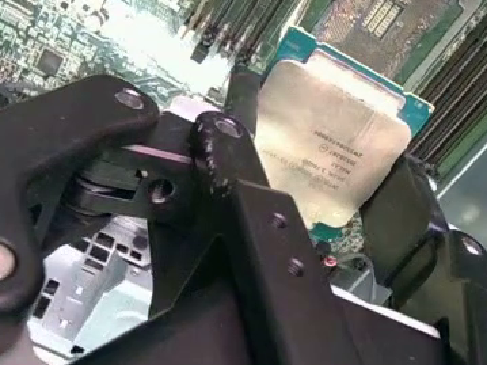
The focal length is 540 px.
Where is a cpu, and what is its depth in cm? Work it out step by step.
Pixel: (330, 148)
Edge pixels: (258, 100), (384, 177)
Span in the image = sqrt((384 - 258)^2 + (177 - 100)^2) = 148 px
Actual span ≈ 4.1 cm
Depth = focal length * actual span / span in the image = 540 * 4.1 / 148 = 15.0 cm
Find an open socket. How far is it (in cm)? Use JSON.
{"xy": [404, 0], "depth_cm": 26.6}
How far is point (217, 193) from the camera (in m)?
0.092
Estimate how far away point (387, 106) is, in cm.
14.0
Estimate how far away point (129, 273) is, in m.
0.257
